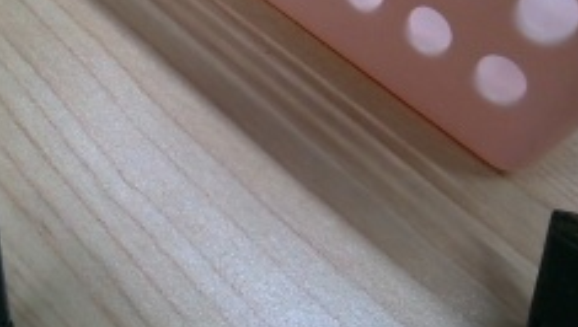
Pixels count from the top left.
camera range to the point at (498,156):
4.3 in
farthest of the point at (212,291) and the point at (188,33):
the point at (188,33)
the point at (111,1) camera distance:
5.1 in
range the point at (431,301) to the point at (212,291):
1.6 in
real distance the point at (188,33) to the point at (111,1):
0.9 in
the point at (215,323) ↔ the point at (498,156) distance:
2.5 in
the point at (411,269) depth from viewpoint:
4.1 in
